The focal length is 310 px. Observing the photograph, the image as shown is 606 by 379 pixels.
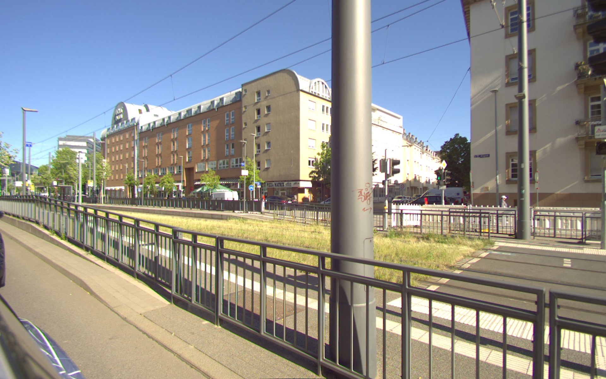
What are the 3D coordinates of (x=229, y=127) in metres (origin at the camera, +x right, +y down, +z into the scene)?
(-12.25, -10.64, 56.16)

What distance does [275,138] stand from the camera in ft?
155

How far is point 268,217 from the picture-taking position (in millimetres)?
17757

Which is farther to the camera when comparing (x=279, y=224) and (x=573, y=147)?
(x=573, y=147)

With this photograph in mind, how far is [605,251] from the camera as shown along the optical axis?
27.5 ft

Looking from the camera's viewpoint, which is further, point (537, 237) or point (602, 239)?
point (537, 237)

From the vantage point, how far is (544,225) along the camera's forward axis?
12.0 m

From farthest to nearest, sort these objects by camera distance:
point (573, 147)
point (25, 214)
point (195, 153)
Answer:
1. point (195, 153)
2. point (573, 147)
3. point (25, 214)

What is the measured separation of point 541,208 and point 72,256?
15215 mm

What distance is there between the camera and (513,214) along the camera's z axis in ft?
36.2

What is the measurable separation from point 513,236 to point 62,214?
1409 centimetres

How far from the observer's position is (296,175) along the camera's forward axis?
44246mm

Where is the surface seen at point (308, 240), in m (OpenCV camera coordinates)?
(0.33, 1.60, 9.95)

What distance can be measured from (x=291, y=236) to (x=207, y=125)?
180ft

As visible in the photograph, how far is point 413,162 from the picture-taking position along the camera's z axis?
74.4m

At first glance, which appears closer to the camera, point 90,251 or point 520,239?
point 90,251

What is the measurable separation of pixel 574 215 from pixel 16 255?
17460 mm

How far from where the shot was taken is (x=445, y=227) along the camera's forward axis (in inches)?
568

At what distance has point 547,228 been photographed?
39.3 ft

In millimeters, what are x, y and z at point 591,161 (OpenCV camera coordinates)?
(16844, -1494, 18091)

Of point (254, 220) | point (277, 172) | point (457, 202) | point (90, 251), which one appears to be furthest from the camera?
point (277, 172)

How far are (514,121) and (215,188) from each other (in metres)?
40.3

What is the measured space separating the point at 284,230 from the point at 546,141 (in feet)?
57.4
